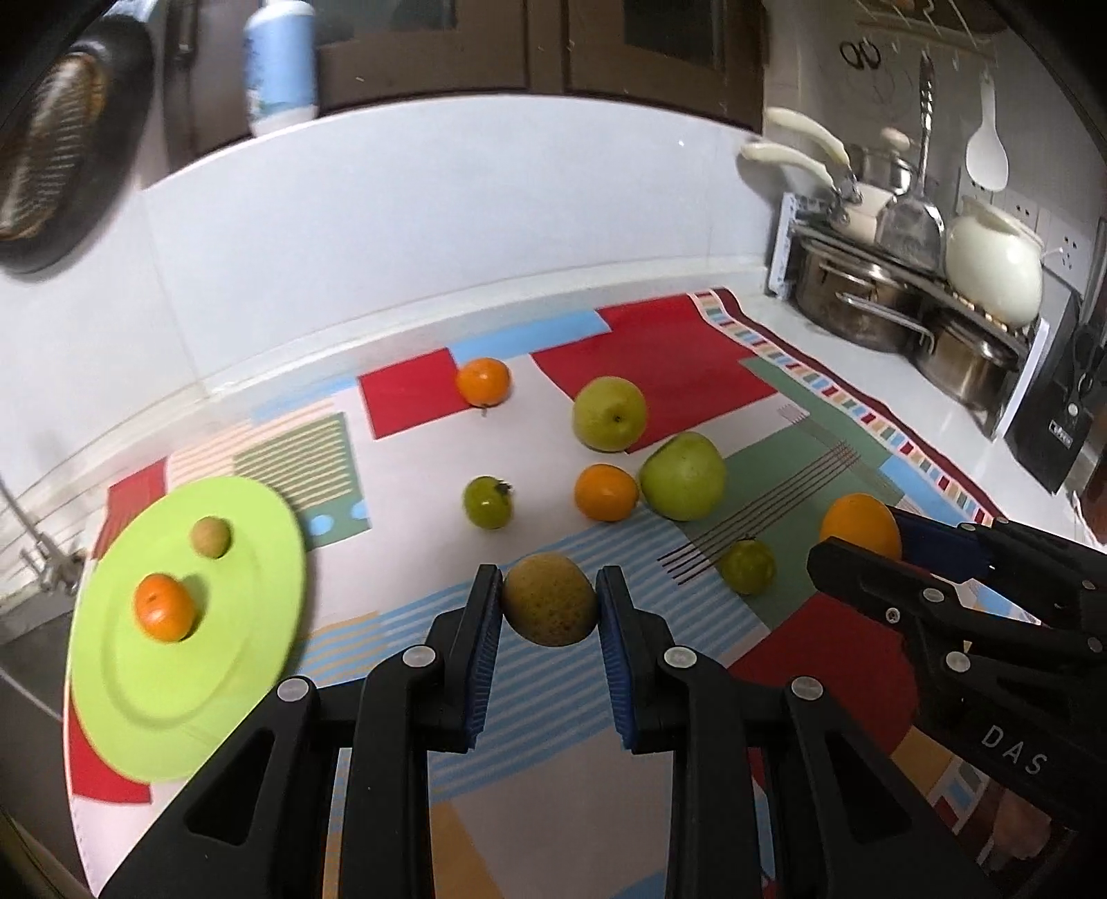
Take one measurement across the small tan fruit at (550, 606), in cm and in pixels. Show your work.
True span: about 2.7 cm
Edge pixels: (550, 552), (550, 646)
Span in the image = 646 - 552 = 94 px
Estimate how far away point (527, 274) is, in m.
0.39
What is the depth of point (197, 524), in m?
0.20
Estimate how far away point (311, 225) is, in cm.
26.6
